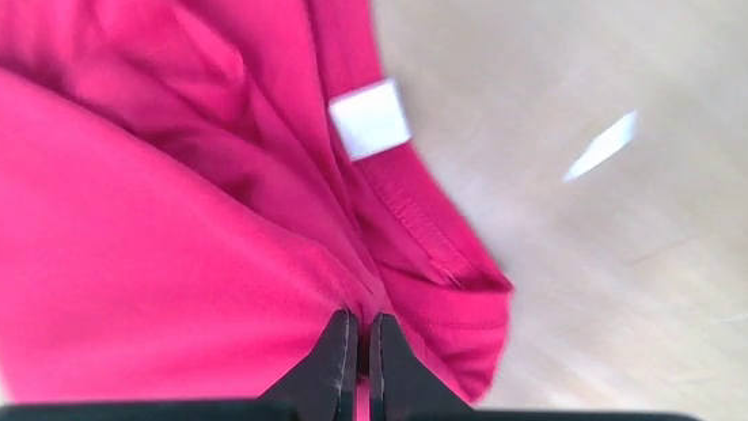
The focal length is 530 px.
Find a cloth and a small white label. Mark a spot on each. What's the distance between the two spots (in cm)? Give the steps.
Cloth: pixel (173, 219), depth ≈ 20.9 cm
Small white label: pixel (368, 117), depth ≈ 22.8 cm
Offset across the image ≈ 8.9 cm
Depth offset = 22.8 - 20.9 = 1.9 cm
Straight-line distance = sqrt(offset across the image^2 + depth offset^2) = sqrt(8.9^2 + 1.9^2) = 9.1 cm
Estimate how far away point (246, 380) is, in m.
0.202
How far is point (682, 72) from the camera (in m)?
0.237
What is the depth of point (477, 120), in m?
0.240
